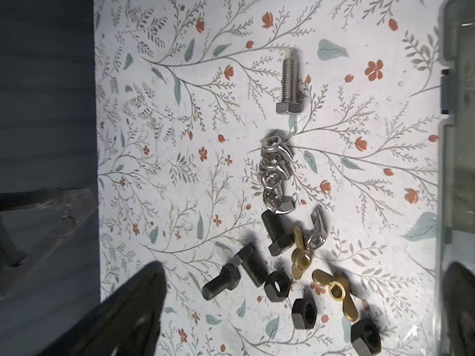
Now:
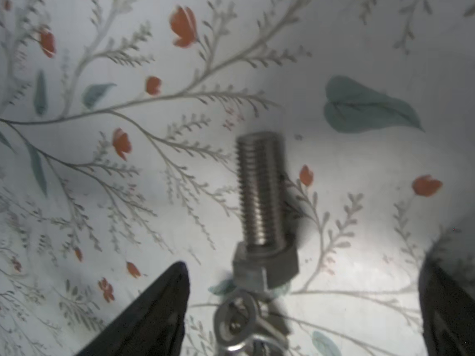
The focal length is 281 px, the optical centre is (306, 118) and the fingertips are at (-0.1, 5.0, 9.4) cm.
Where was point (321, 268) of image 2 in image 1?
[310, 119]
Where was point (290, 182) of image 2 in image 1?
[302, 82]
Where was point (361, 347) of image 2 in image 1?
[323, 153]
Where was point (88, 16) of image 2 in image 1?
[224, 14]
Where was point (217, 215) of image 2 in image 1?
[269, 101]
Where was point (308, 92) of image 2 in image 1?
[312, 45]
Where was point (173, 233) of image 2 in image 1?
[246, 114]
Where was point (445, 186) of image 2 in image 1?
[355, 77]
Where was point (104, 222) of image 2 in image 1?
[210, 114]
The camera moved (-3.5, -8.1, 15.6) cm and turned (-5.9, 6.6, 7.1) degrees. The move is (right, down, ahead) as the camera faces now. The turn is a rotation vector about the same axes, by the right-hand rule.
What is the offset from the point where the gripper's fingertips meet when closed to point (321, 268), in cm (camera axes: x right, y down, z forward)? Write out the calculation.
Same point in image 1: (310, 119)
Lens distortion: small
Corrected for the turn = (310, 119) rotated by (5.9, -6.6, -7.1) degrees = (276, 91)
Parallax in y = 91 − 268 = -177 px
Pixels from centre = 91 − 118 = -27 px
Depth = (focal length × move down − pixels from centre × move ahead) ÷ parallax = (281 × (-8.1) − (-27) × 15.6) ÷ (-177) = (-2276.1 − (-421.2)) ÷ (-177) = -1854.9 ÷ (-177) = 10.5 cm
Right of the camera ≈ 0.6 cm
Down from the camera ≈ 5.3 cm
Offset = (right, down, depth) − fingertips = (0.6, 5.3, 10.5) − (-0.1, 5.0, 9.4) = (0.7, 0.3, 1.1) cm
Is that point where the fingertips would close? maybe
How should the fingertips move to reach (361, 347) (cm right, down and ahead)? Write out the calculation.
Same point in image 1: (323, 153)
Lens distortion: small
Corrected for the turn = (323, 153) rotated by (5.9, -6.6, -7.1) degrees = (293, 124)
Parallax in y = 124 − 347 = -223 px
Pixels from centre = 124 − 118 = 6 px
Depth = (focal length × move down − pixels from centre × move ahead) ÷ parallax = (281 × (-8.1) − 6 × 15.6) ÷ (-223) = (-2276.1 − 93.6) ÷ (-223) = -2369.7 ÷ (-223) = 10.6 cm
Right of the camera ≈ 2.1 cm
Down from the camera ≈ 8.2 cm
Offset = (right, down, depth) − fingertips = (2.1, 8.2, 10.6) − (-0.1, 5.0, 9.4) = (2.2, 3.2, 1.2) cm
Is that point where the fingertips would close? no
